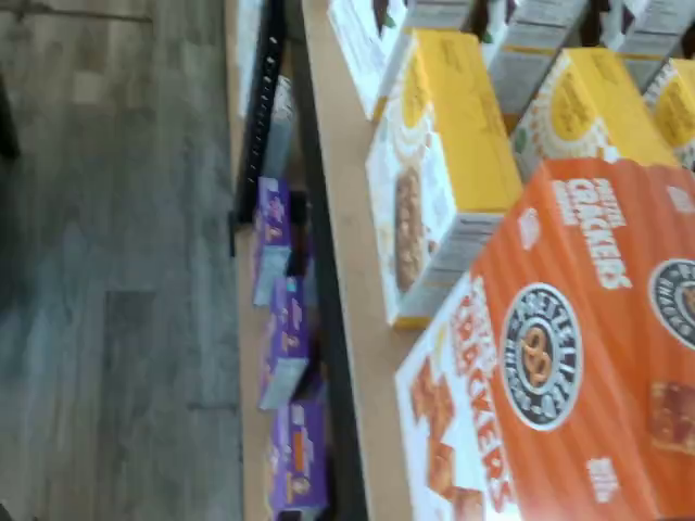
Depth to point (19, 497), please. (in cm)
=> 97.9 cm
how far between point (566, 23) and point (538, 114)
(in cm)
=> 7.6 cm
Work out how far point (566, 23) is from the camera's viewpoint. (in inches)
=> 19.7 in
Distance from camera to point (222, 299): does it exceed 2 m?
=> No
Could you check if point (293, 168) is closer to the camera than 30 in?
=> No
